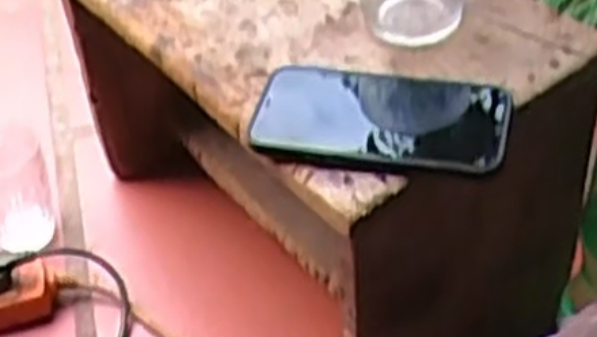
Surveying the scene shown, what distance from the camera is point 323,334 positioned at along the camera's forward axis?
2.924ft

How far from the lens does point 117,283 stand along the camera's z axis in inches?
36.02

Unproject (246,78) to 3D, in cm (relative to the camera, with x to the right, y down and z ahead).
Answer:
(-3.6, -6.2, 69.2)

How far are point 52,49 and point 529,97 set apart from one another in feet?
1.967

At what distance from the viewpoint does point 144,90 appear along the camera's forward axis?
891 millimetres

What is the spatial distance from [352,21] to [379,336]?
22.7 cm

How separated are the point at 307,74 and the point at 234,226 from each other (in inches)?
12.12

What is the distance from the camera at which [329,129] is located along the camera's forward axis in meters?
0.721

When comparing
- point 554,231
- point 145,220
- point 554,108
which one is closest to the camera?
point 554,108

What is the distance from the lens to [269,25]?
2.381 feet

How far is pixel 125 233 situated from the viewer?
970 mm

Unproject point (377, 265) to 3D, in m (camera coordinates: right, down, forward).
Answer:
(0.052, 0.064, 0.675)

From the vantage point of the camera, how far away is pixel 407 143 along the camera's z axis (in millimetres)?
738

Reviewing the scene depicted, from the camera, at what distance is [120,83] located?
880 millimetres

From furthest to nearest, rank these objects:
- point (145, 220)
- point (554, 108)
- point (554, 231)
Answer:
point (145, 220)
point (554, 231)
point (554, 108)

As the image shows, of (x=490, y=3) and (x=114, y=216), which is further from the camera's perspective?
(x=114, y=216)

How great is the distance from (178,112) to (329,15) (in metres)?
0.241

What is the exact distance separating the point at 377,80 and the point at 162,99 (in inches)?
10.94

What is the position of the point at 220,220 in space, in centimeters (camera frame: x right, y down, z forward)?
(-7.3, 4.9, 94.7)

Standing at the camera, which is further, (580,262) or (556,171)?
(580,262)

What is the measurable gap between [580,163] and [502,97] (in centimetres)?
12.7

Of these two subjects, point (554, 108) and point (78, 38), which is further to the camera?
point (78, 38)

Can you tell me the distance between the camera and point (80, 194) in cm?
100.3
